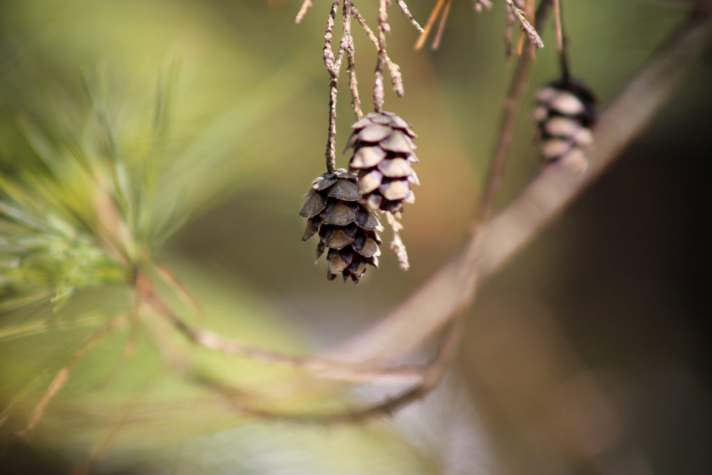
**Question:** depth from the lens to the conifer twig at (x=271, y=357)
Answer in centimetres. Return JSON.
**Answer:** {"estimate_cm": 13.1}

